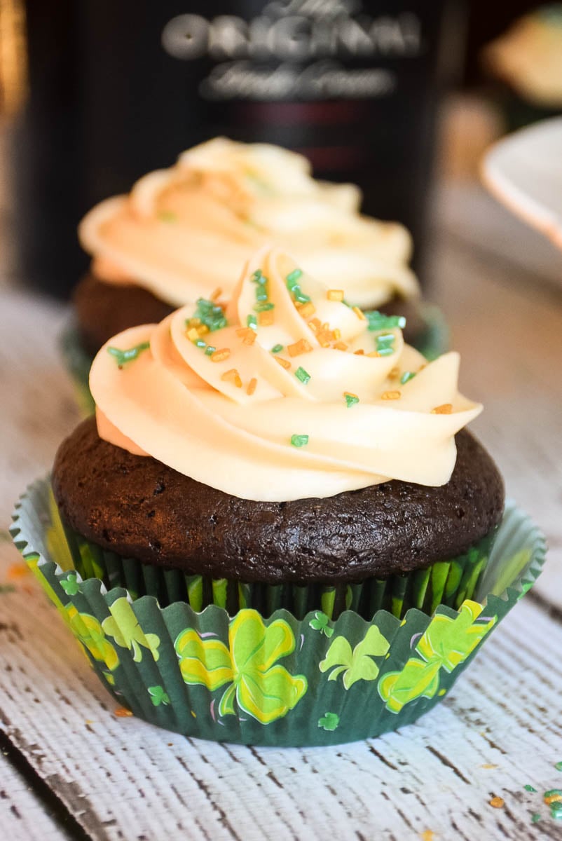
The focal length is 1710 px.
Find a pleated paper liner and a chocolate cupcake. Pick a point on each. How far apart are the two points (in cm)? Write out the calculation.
Pleated paper liner: at (273, 648), depth ≈ 25.4 cm
Chocolate cupcake: at (277, 518), depth ≈ 25.6 cm
Offset across the image ≈ 1.9 cm
Depth offset = 25.6 - 25.4 = 0.2 cm
Total distance = √(offset across the image² + depth offset²) = √(1.9² + 0.2²) = 1.9 cm
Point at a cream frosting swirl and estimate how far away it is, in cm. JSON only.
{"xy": [282, 394], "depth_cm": 26.5}
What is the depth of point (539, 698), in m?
0.278
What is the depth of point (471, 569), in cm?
27.2
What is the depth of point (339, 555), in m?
0.256
